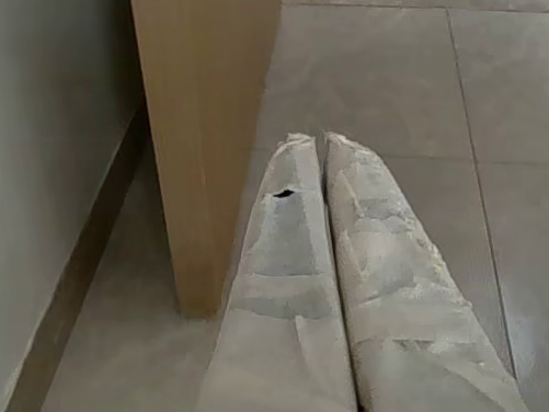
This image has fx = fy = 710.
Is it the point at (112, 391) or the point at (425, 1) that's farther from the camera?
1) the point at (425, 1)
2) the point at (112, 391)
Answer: 1
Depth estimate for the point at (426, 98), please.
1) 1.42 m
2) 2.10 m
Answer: 1
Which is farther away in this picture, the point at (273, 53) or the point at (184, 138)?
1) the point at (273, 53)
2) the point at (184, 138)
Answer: 1
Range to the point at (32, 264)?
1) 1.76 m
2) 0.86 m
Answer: 2
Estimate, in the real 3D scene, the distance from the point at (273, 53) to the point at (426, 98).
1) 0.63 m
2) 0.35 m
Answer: 2
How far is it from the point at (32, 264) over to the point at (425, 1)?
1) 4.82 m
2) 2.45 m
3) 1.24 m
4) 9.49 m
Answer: 3
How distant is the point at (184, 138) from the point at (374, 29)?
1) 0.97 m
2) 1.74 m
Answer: 1
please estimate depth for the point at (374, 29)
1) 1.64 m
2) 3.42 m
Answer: 1
